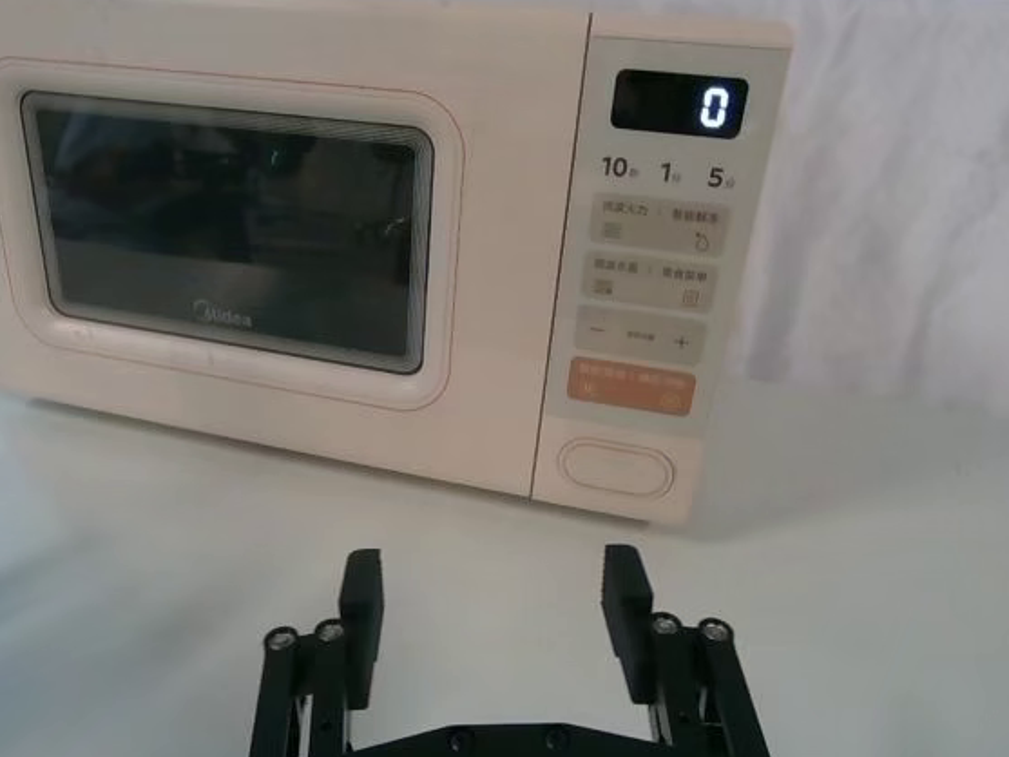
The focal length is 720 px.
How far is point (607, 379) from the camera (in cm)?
34.2
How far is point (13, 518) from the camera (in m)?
0.351
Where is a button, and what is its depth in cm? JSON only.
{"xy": [616, 466], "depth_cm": 35.9}
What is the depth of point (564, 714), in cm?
27.6
